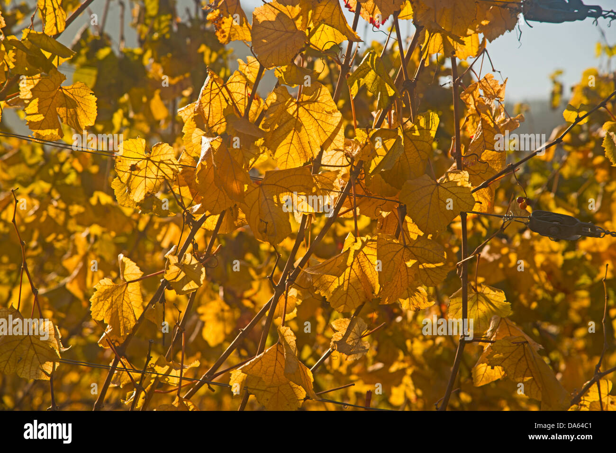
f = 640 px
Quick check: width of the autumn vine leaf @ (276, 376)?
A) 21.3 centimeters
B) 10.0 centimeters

B)

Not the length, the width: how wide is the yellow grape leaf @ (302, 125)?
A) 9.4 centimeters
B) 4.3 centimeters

A)

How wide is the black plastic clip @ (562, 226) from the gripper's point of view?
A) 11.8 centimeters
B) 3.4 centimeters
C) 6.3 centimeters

B)

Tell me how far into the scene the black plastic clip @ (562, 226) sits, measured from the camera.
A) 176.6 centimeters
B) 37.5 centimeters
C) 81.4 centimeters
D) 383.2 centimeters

C)

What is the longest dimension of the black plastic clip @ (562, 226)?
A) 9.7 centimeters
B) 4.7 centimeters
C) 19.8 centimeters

A)

